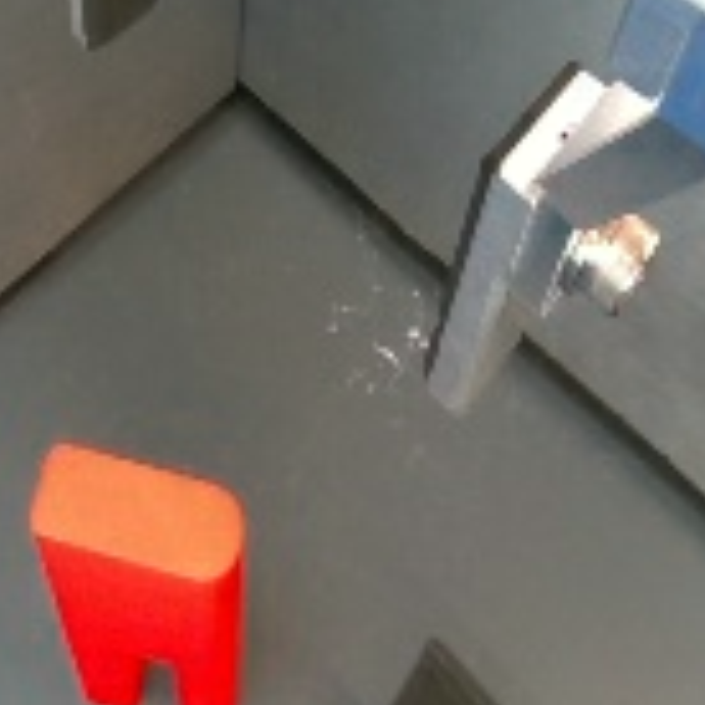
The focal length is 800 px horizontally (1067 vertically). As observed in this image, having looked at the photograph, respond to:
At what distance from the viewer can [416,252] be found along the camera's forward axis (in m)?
0.375

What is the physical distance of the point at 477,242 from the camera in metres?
0.117

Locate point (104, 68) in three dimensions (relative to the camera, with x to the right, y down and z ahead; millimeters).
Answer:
(-112, -97, 348)

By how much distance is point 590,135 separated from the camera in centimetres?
10.3

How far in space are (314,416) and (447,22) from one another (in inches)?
5.62

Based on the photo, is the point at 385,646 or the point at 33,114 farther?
the point at 33,114

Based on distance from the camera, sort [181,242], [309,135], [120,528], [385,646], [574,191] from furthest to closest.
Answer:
[309,135] > [181,242] > [385,646] > [120,528] > [574,191]

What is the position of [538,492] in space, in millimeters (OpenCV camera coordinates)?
(71, 41, 329)

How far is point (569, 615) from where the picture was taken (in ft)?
1.013

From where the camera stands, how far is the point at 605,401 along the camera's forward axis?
33.9 cm

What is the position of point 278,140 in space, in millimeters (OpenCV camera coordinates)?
(-37, -79, 397)

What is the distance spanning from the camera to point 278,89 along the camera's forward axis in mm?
395

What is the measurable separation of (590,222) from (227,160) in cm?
30.0

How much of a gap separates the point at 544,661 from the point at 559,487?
2.17 inches

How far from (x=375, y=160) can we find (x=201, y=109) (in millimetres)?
89

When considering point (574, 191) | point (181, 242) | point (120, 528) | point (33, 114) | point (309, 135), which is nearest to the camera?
point (574, 191)

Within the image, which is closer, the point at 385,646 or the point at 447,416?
the point at 385,646

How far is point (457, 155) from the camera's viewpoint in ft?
1.177

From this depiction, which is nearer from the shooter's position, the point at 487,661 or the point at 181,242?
the point at 487,661

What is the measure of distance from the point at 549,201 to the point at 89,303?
0.269m

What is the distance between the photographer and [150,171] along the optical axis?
14.88 inches

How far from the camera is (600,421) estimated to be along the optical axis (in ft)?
1.141

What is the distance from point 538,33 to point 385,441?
14.2 centimetres
